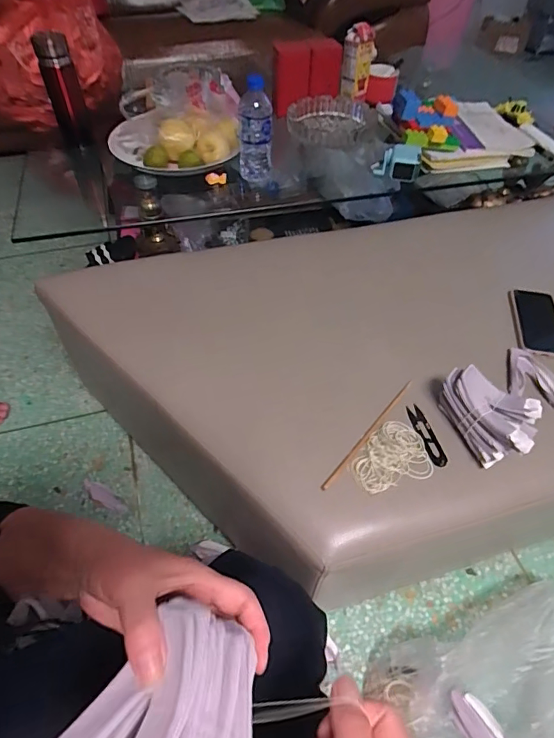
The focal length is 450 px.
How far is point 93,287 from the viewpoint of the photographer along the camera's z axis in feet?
3.127

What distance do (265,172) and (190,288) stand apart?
0.294 meters

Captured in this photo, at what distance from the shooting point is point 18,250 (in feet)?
4.635

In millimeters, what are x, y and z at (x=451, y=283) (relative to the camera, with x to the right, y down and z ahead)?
(382, -187, 994)

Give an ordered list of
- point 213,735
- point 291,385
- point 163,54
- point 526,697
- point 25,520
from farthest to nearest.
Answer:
point 163,54 → point 291,385 → point 526,697 → point 25,520 → point 213,735

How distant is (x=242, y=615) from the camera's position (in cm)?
30.8

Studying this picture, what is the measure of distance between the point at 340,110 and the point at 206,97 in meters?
0.374

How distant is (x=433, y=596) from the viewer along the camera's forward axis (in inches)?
33.99

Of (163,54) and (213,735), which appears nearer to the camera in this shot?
(213,735)

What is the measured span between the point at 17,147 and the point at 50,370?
3.161 feet

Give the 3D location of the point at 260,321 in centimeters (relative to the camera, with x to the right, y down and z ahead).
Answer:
(-3.8, -10.9, 105.1)

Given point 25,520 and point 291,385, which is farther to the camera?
point 291,385

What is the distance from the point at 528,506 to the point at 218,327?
0.704m

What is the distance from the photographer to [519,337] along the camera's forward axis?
0.770 m

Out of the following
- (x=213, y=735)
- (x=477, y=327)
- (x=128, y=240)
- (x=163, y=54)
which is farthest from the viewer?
(x=163, y=54)

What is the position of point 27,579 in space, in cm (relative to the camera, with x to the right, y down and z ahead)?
(-17.3, 14.6, 31.4)

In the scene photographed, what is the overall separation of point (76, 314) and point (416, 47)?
1826 millimetres

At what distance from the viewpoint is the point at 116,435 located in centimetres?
104.9

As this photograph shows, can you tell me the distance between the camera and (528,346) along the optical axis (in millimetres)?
764

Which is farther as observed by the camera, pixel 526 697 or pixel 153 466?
pixel 153 466

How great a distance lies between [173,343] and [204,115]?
0.500 meters

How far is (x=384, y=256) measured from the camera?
3.348 feet

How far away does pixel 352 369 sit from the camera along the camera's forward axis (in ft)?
3.577
